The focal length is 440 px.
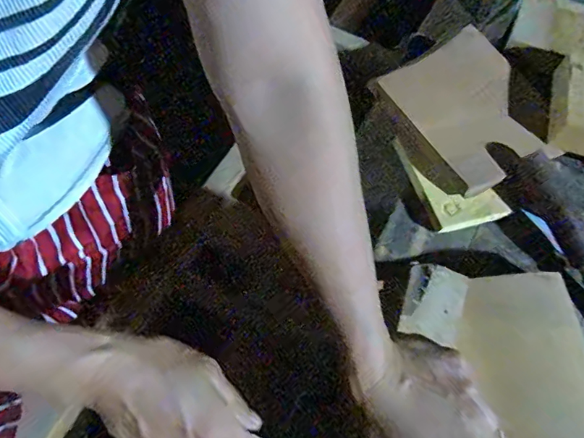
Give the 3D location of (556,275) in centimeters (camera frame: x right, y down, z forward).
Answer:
(26.1, 5.4, 43.7)

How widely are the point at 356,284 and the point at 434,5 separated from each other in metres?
0.52

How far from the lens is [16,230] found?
338 millimetres

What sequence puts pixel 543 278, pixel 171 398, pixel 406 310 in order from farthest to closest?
pixel 543 278, pixel 406 310, pixel 171 398

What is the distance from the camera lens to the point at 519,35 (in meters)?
0.57

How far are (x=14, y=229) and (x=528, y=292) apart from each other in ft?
1.47

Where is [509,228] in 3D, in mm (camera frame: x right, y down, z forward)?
(245, 9, 494)

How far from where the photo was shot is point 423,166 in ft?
1.62

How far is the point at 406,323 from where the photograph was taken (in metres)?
0.39

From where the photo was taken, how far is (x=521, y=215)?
493 mm

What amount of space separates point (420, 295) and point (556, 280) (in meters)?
0.15

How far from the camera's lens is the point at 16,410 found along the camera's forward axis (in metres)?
0.47

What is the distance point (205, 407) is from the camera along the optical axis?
31.8 cm

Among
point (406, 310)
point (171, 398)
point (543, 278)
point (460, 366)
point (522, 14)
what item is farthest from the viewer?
point (522, 14)

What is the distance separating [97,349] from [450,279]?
29.1 centimetres

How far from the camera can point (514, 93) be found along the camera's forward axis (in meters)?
0.53

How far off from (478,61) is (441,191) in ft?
0.67

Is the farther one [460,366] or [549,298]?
[549,298]

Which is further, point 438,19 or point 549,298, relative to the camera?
point 438,19

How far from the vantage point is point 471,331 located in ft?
1.37

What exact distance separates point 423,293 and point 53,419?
43.3cm

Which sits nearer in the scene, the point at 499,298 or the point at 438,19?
the point at 499,298

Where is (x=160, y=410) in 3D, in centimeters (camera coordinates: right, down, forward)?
(-8.7, 12.5, 30.7)
